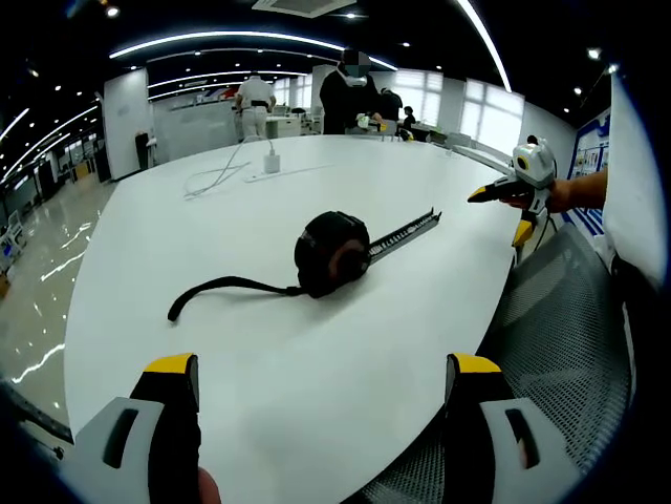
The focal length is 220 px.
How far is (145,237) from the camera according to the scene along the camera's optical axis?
0.313 m

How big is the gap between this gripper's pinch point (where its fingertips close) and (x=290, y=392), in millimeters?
83

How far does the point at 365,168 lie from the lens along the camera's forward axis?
681 millimetres

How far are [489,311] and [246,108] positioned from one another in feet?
9.479

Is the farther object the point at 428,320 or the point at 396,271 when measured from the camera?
the point at 396,271

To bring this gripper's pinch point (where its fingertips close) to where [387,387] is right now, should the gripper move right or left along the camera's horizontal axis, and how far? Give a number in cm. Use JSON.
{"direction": "right", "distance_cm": 4.8}

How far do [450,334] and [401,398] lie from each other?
0.099m

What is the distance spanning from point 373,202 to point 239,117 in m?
2.657

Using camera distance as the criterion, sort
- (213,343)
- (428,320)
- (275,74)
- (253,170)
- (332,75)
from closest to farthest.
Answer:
(213,343) → (428,320) → (253,170) → (332,75) → (275,74)

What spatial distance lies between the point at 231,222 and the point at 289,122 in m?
3.211

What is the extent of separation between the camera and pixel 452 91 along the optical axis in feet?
12.237

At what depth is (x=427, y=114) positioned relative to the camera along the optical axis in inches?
177.68

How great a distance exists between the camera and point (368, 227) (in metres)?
0.382

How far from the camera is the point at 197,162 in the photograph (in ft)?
2.333

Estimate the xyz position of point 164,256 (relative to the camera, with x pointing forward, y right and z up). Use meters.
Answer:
(0.279, -0.261, -0.003)

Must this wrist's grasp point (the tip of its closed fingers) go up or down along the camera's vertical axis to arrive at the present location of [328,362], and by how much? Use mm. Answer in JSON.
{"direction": "down", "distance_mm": 41}

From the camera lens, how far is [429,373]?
179 mm

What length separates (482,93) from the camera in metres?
3.239

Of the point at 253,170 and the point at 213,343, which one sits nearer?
the point at 213,343

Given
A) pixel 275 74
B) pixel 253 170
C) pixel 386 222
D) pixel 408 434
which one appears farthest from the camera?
pixel 275 74

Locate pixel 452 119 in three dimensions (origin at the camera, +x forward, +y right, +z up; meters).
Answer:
(4.115, 3.004, 3.336)

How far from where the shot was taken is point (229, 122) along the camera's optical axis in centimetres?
92.8

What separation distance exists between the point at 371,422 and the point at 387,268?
20.2 cm

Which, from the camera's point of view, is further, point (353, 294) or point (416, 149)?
point (416, 149)

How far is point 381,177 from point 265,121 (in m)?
2.501

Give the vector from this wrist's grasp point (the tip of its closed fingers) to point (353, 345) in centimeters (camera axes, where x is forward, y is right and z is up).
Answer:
(8.8, 1.9, -3.0)

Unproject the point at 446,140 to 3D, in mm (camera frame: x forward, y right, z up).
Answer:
(3644, 2354, 2330)
